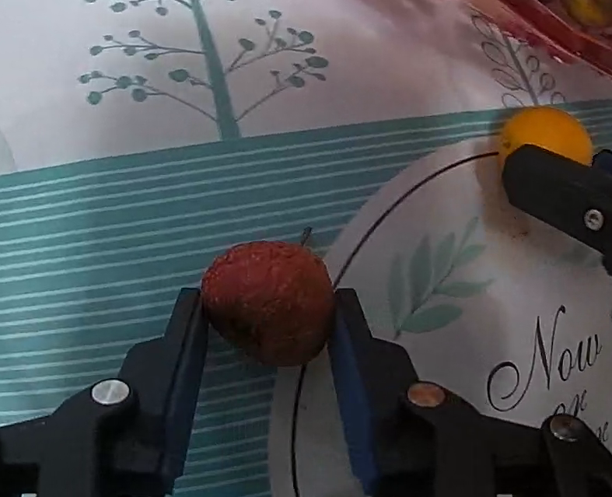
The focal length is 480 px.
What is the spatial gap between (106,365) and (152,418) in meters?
0.053

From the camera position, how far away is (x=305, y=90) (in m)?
0.154

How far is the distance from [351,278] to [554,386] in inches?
3.45

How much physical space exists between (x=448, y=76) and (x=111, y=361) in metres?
0.153

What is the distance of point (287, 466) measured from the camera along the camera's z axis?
0.418ft

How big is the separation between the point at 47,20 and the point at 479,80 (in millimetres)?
166

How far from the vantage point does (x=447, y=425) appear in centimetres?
7.5

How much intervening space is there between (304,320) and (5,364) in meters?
0.086

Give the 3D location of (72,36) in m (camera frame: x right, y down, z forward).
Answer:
(-0.080, -0.072, 0.139)

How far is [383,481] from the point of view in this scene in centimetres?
7.1

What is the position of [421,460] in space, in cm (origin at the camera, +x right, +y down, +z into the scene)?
(2.0, 3.6, 7.3)

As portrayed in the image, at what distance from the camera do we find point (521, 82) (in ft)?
0.586

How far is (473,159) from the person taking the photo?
0.537ft

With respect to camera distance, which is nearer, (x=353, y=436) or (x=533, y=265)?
(x=353, y=436)

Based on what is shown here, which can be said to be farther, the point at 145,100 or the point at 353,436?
the point at 145,100

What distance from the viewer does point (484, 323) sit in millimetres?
151

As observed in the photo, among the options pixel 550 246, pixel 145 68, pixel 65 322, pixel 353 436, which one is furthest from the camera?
pixel 550 246

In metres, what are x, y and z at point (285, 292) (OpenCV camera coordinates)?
(-0.005, 0.010, 0.108)

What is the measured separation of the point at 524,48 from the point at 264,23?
118 mm

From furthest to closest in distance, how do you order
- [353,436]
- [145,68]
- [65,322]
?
1. [145,68]
2. [65,322]
3. [353,436]

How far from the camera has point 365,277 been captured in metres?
0.144

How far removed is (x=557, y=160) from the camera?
121mm

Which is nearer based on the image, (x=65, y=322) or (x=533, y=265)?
(x=65, y=322)
